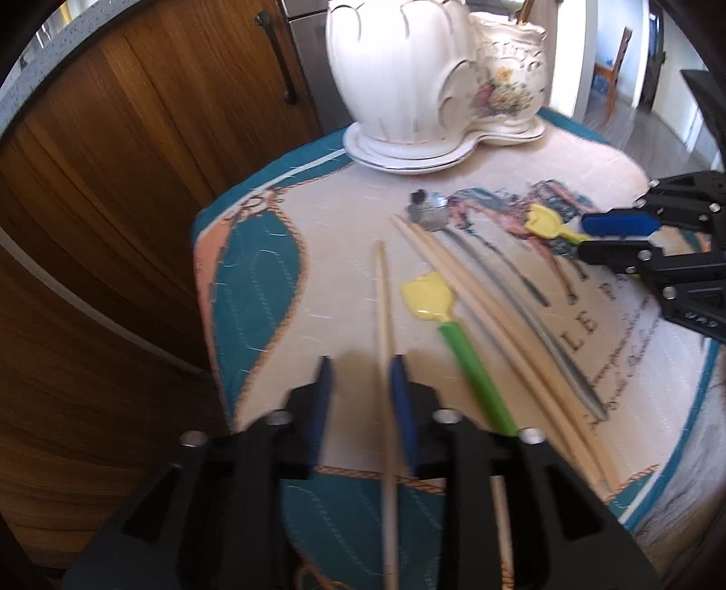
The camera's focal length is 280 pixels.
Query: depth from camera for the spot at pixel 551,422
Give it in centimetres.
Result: about 9.8 centimetres
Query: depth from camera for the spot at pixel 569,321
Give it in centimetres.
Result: about 11.9 centimetres
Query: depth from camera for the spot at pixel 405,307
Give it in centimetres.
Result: about 14.1 centimetres
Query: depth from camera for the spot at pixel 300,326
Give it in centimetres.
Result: about 14.5 centimetres
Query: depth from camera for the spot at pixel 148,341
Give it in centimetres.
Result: about 40.8 centimetres
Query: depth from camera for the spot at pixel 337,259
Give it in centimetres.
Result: about 16.2 centimetres
